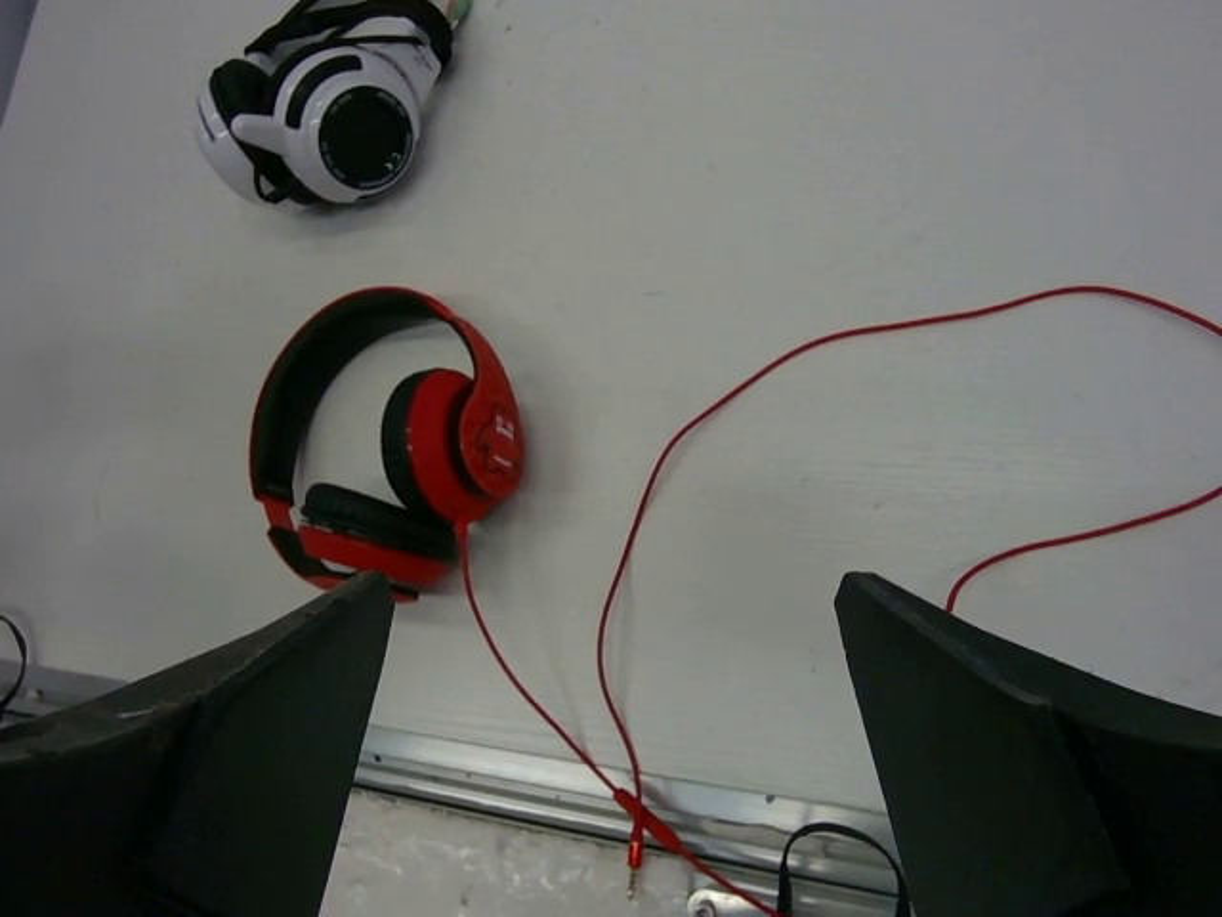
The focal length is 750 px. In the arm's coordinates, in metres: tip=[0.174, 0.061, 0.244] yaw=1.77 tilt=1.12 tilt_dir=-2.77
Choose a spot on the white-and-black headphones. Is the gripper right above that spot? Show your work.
White-and-black headphones: at (308, 119)
Where the gripper would land: (787, 625)
Offset right in the image ≈ -0.262 m
Offset up in the image ≈ 0.309 m
Image right, in the arm's axes = (cos(yaw), sin(yaw)) = (cos(1.77), sin(1.77)) = (-0.198, 0.980)
Image up, in the arm's axes = (-sin(yaw), cos(yaw)) = (-0.980, -0.198)
Move = offset right × image right + offset up × image up = -0.262 × (-0.198, 0.980) + 0.309 × (-0.980, -0.198) = (-0.251, -0.318) m
New position = tip + move = (0.174, 0.061) + (-0.251, -0.318) = (-0.077, -0.257) m
Distance to move = √((-0.251)² + (-0.318)²) = 0.405 m
Lined up (within 0.02 m)? 0.405 ≥ 0.02, so no
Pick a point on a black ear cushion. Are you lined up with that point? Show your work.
Black ear cushion: at (333, 507)
Where the gripper would land: (787, 625)
Offset right in the image ≈ -0.218 m
Offset up in the image ≈ 0.061 m
Image right, in the arm's axes = (cos(yaw), sin(yaw)) = (cos(1.77), sin(1.77)) = (-0.198, 0.980)
Image up, in the arm's axes = (-sin(yaw), cos(yaw)) = (-0.980, -0.198)
Move = offset right × image right + offset up × image up = -0.218 × (-0.198, 0.980) + 0.061 × (-0.980, -0.198) = (-0.017, -0.226) m
New position = tip + move = (0.174, 0.061) + (-0.017, -0.226) = (0.157, -0.165) m
Distance to move = √((-0.017)² + (-0.226)²) = 0.227 m
Lined up (within 0.02 m)? 0.227 ≥ 0.02, so no
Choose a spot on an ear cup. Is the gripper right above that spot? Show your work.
Ear cup: at (422, 459)
Where the gripper would land: (787, 625)
Offset right in the image ≈ -0.168 m
Offset up in the image ≈ 0.083 m
Image right, in the arm's axes = (cos(yaw), sin(yaw)) = (cos(1.77), sin(1.77)) = (-0.198, 0.980)
Image up, in the arm's axes = (-sin(yaw), cos(yaw)) = (-0.980, -0.198)
Move = offset right × image right + offset up × image up = -0.168 × (-0.198, 0.980) + 0.083 × (-0.980, -0.198) = (-0.048, -0.181) m
New position = tip + move = (0.174, 0.061) + (-0.048, -0.181) = (0.126, -0.120) m
Distance to move = √((-0.048)² + (-0.181)²) = 0.187 m
Lined up (within 0.02 m)? 0.187 ≥ 0.02, so no
